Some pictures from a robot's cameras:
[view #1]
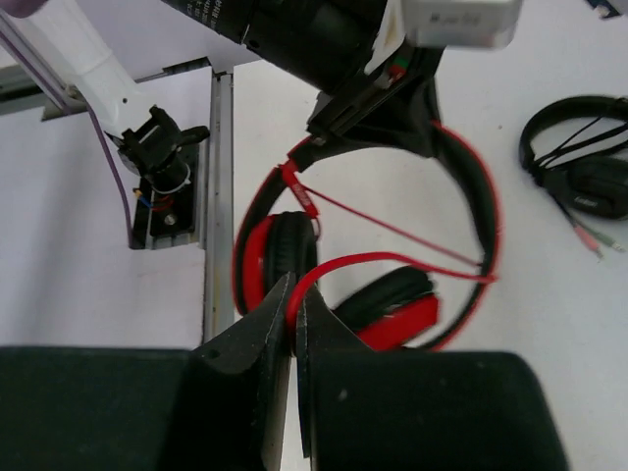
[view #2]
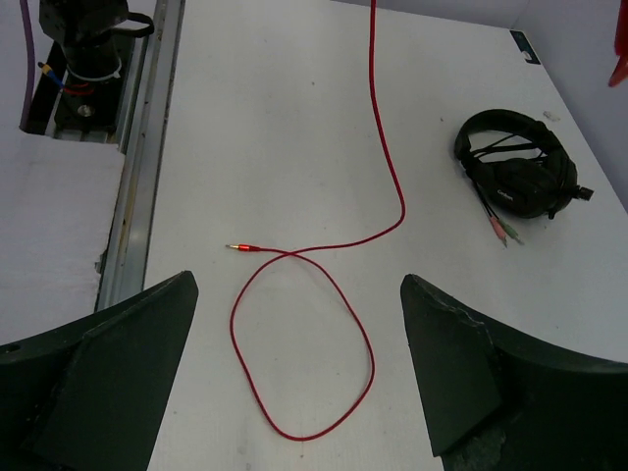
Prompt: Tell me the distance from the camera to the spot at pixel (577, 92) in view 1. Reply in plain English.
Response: It's about 582 mm away.

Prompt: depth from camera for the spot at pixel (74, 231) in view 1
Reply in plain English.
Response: About 616 mm.

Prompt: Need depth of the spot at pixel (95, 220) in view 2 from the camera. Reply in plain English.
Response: Estimated at 418 mm.

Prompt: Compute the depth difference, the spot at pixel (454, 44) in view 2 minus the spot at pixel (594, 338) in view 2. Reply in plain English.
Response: Something like 274 mm.

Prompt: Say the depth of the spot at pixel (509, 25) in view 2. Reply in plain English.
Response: About 840 mm from the camera.

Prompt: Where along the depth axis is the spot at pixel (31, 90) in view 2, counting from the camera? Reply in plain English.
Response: About 485 mm from the camera.

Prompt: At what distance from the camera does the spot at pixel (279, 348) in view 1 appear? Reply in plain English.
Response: Depth: 78 mm.

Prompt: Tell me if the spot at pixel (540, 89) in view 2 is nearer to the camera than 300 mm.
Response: No

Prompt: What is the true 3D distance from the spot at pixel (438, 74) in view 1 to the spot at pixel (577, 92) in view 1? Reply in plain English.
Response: Around 210 mm, point to point.

